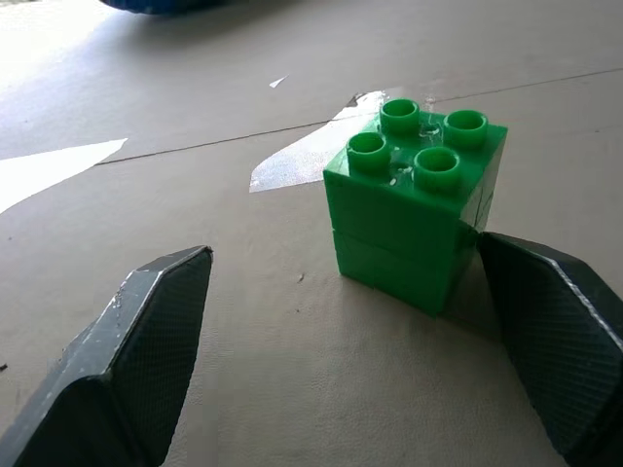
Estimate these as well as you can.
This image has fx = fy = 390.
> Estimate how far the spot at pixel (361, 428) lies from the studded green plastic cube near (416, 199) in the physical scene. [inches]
2.0
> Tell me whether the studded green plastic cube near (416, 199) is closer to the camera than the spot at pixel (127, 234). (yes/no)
Yes.
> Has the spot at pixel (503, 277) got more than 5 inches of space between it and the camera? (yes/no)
No.
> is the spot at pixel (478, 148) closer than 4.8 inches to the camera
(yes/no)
Yes.
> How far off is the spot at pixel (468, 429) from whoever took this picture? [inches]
3.1
